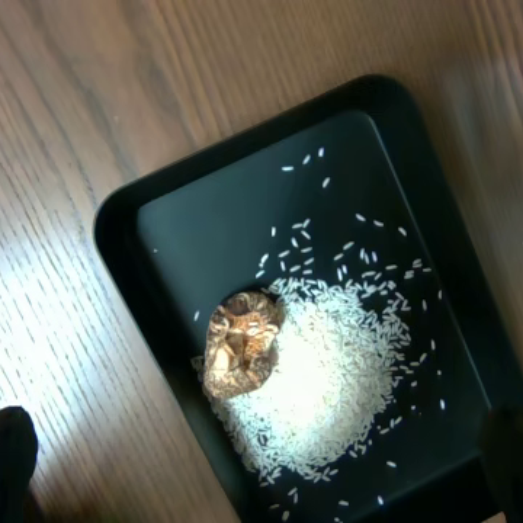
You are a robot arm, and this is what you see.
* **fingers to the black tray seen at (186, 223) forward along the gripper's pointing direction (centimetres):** 19.5
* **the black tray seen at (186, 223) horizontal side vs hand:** left
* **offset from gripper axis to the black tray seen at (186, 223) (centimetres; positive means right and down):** -4.3, 3.2
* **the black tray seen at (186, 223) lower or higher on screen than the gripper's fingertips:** higher
